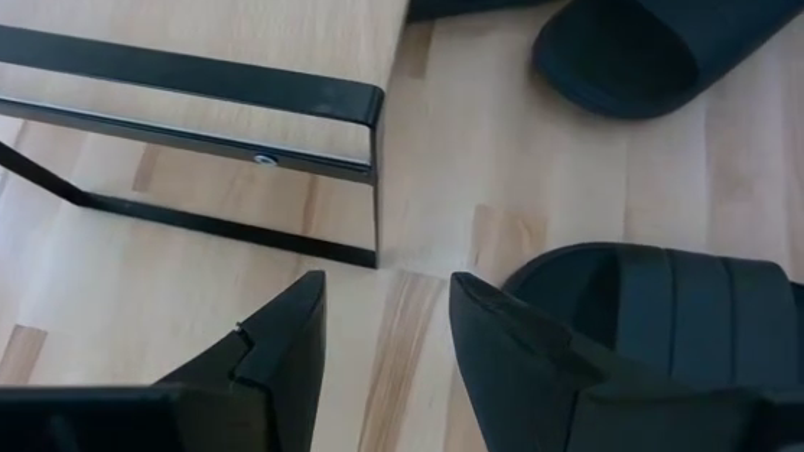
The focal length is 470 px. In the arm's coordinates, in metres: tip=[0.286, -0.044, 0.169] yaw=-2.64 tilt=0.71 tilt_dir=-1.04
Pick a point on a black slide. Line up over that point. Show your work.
Black slide: at (686, 5)
Where the gripper would land: (371, 346)
Gap right in the image ≈ 0.181 m
Gap up in the image ≈ 0.180 m
Image right, in the arm's axes = (cos(yaw), sin(yaw)) = (cos(-2.64), sin(-2.64)) = (-0.877, -0.481)
Image up, in the arm's axes = (-sin(yaw), cos(yaw)) = (0.481, -0.877)
Move = gap right × image right + gap up × image up = 0.181 × (-0.877, -0.481) + 0.180 × (0.481, -0.877) = (-0.072, -0.245) m
Target = tip + move = (0.286, -0.044) + (-0.072, -0.245) = (0.214, -0.289) m
Length of the move = √((-0.072)² + (-0.245)²) = 0.255 m
Lined up before moving (within 0.02 m)? 0.255 ≥ 0.02, so no
